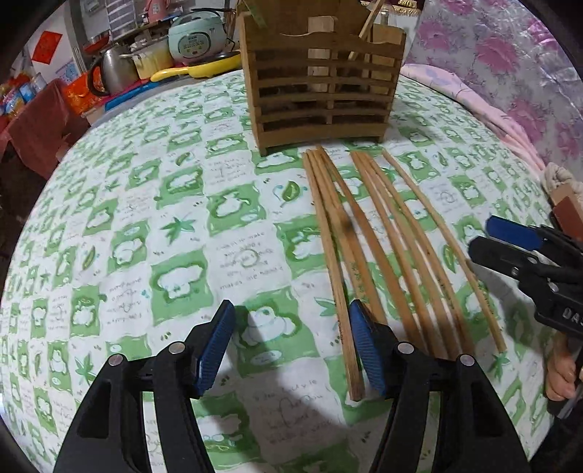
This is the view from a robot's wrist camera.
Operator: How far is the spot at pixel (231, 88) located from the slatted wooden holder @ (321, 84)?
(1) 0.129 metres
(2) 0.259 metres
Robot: 2
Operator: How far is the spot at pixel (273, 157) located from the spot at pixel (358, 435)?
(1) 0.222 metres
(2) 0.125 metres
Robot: 1
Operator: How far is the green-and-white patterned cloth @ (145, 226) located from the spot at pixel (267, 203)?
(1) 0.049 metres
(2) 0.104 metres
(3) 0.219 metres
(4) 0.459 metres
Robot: 2
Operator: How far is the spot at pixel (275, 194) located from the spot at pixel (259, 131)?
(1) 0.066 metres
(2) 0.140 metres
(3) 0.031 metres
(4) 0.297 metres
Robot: 1
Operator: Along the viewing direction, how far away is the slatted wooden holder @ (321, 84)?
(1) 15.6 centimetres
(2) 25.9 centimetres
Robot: 1
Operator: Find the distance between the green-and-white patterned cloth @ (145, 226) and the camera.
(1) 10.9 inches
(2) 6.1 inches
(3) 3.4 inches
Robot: 2
